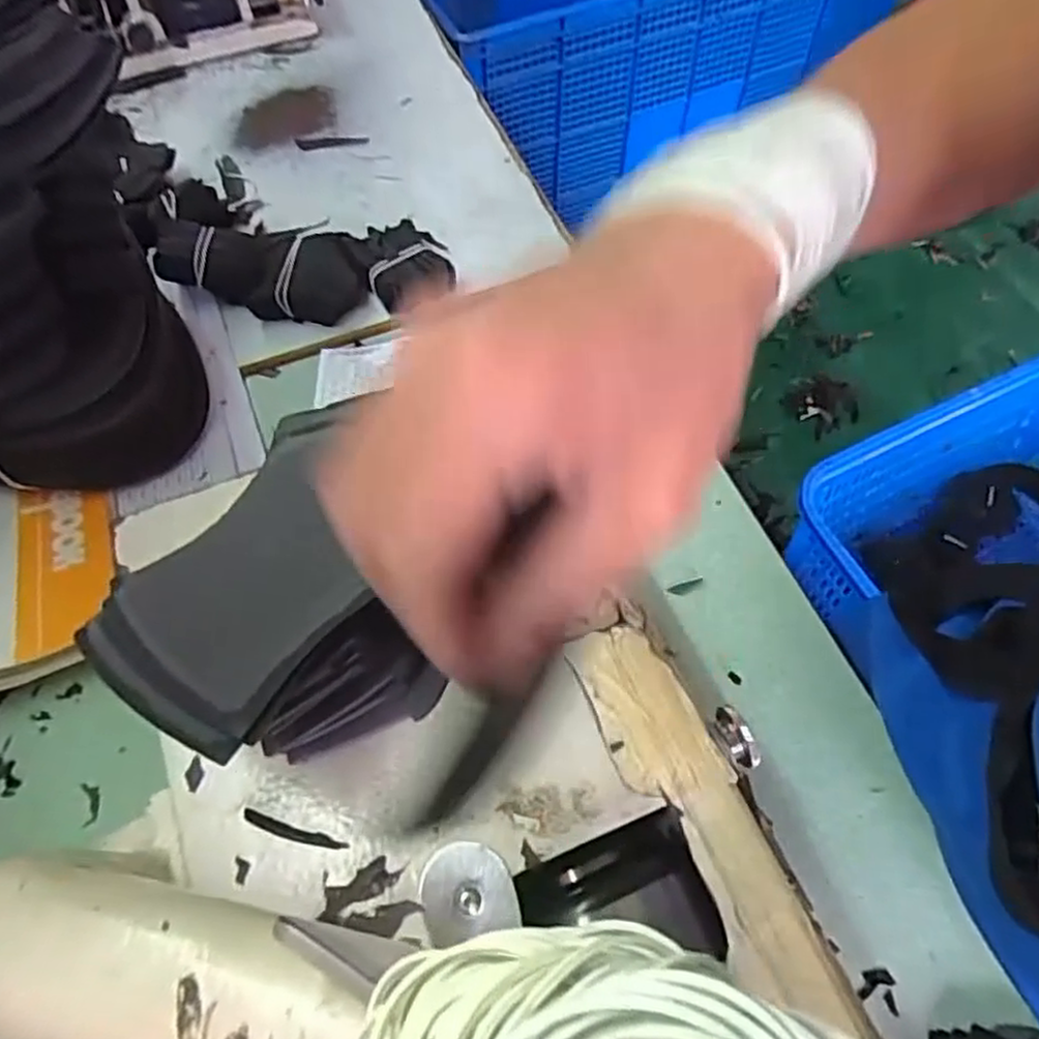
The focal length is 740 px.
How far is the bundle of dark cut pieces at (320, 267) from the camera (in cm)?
59.8
